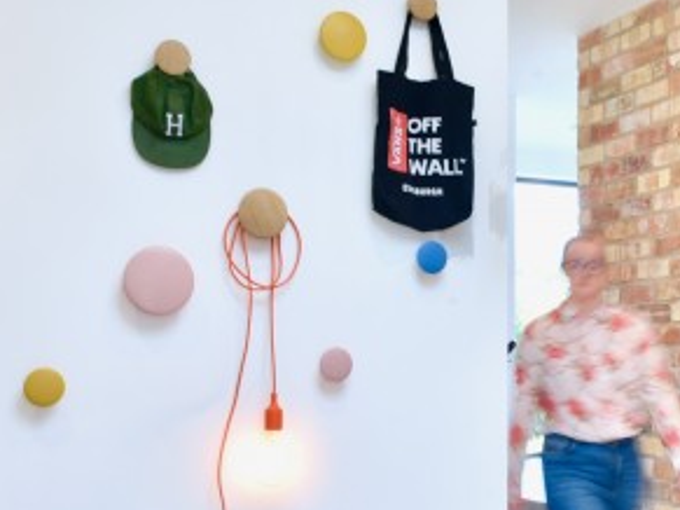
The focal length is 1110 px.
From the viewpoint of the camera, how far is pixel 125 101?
245cm

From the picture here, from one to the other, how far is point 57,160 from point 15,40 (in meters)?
0.25

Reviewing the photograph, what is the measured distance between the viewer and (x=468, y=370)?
8.76 feet

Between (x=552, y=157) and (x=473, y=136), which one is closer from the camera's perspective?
(x=473, y=136)

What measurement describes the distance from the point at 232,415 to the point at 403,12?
1.03 metres

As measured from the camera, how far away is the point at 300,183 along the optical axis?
101 inches

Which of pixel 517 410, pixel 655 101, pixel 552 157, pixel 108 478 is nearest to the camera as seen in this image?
pixel 108 478

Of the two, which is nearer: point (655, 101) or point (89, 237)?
point (89, 237)

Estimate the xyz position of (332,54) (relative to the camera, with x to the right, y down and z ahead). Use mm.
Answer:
(-10, -452, 2589)

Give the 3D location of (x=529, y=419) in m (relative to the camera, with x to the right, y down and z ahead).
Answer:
(0.51, 0.44, 2.93)

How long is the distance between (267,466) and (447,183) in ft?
2.56

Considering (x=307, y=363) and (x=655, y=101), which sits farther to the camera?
(x=655, y=101)

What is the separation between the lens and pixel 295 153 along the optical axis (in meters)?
2.57

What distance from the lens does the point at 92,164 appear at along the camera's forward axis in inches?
95.2

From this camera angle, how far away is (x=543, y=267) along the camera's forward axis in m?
7.15

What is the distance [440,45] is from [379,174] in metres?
0.37

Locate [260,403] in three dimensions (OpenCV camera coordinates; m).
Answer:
(-0.17, 0.33, 2.49)

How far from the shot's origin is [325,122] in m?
2.59

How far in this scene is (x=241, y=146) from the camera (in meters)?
2.53

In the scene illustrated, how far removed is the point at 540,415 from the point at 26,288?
1340mm

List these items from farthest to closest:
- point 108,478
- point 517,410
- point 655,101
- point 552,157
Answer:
point 552,157, point 655,101, point 517,410, point 108,478

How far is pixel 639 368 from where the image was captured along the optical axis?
272 centimetres

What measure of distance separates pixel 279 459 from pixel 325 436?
121 mm
